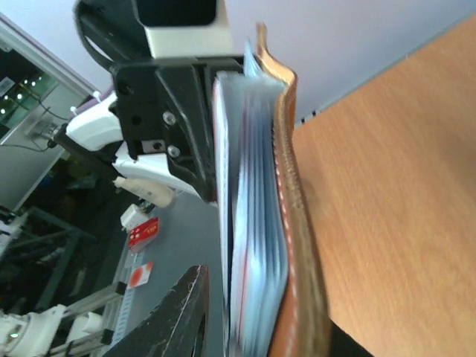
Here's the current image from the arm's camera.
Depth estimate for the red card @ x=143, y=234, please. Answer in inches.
30.4 in
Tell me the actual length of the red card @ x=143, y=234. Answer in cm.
10.8 cm
